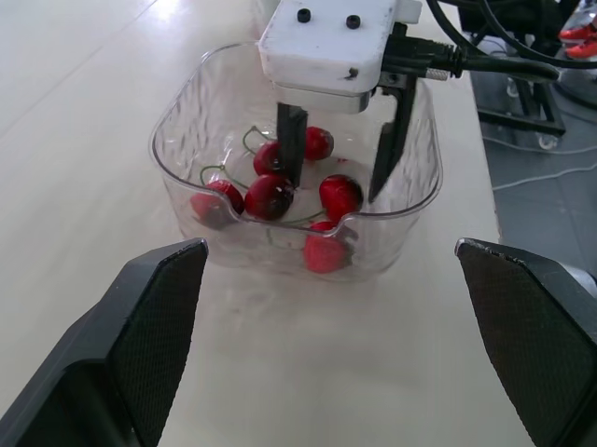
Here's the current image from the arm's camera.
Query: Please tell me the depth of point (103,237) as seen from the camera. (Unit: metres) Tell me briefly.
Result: In this image, the depth of point (103,237) is roughly 0.237 metres.
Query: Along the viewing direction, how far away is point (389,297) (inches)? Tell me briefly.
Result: Measured from the camera, point (389,297) is 8.7 inches away.
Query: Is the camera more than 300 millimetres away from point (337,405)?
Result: no
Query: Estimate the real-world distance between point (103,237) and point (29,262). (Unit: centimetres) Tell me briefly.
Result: The Euclidean distance from point (103,237) to point (29,262) measures 4.3 centimetres.
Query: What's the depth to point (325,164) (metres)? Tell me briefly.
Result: From where the picture was taken, point (325,164) is about 0.291 metres away.
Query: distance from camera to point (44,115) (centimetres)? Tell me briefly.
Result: The distance between the lens and point (44,115) is 31.3 centimetres.
